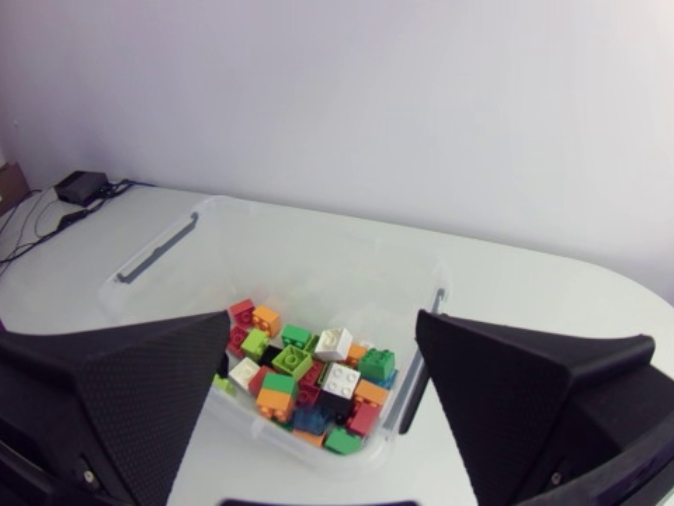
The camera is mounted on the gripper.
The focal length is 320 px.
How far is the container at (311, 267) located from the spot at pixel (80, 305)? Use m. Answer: 0.470
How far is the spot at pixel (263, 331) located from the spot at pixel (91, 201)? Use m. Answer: 0.758
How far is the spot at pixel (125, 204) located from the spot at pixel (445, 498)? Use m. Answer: 0.906
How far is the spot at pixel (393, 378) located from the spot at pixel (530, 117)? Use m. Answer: 0.418
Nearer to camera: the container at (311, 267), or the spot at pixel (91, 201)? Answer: container at (311, 267)
